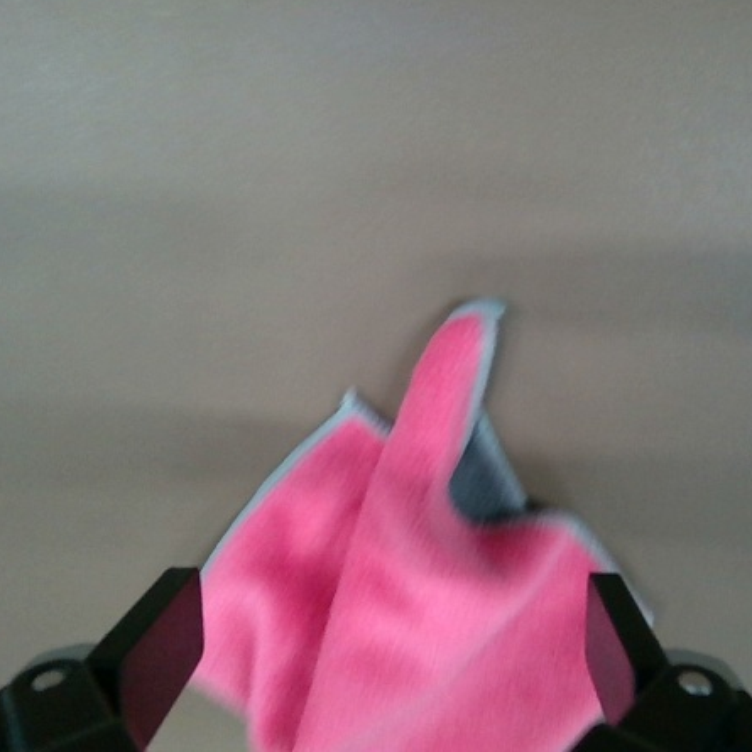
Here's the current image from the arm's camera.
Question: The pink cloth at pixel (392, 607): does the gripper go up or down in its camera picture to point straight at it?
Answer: Down

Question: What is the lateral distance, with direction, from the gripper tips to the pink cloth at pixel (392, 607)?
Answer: 0.7 cm left

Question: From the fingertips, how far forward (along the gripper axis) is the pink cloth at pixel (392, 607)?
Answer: 6.8 cm

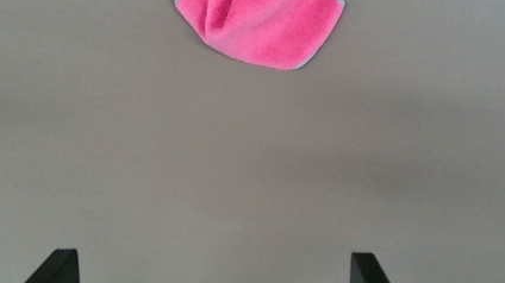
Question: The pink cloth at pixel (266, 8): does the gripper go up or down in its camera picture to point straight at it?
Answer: Up

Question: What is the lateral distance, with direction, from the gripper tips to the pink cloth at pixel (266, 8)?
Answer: 3.3 cm right

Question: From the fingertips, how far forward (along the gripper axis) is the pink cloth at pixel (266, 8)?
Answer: 37.9 cm

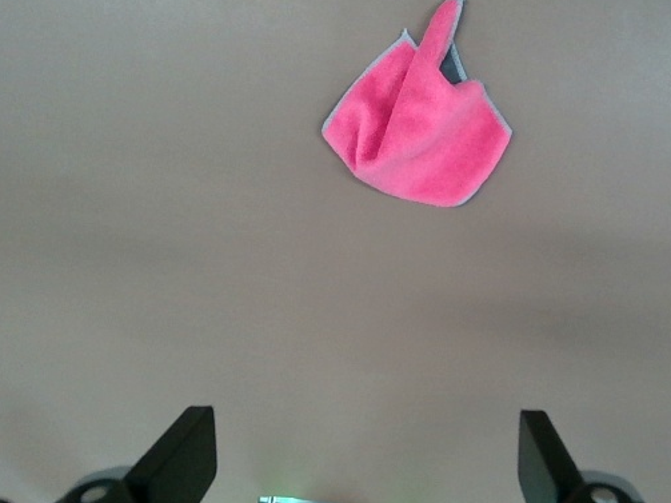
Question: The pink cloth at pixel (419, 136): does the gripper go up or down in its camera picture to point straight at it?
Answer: Up

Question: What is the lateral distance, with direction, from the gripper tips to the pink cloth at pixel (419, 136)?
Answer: 2.8 cm right

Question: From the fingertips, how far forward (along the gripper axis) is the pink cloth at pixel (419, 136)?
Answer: 37.8 cm

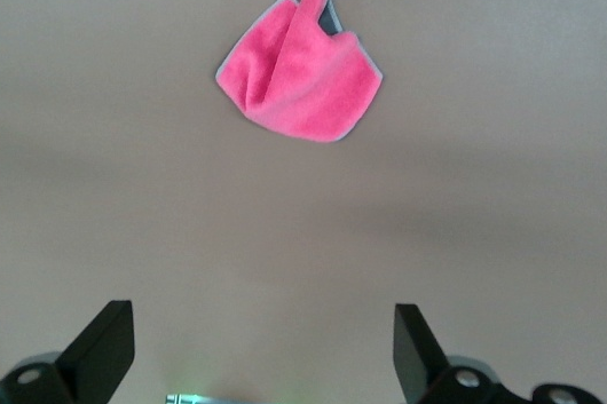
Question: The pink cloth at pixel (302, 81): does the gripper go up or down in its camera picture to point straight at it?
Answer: Up

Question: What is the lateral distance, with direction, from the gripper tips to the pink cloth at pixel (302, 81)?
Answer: 2.1 cm right

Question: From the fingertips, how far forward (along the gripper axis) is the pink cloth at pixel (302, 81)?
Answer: 36.4 cm

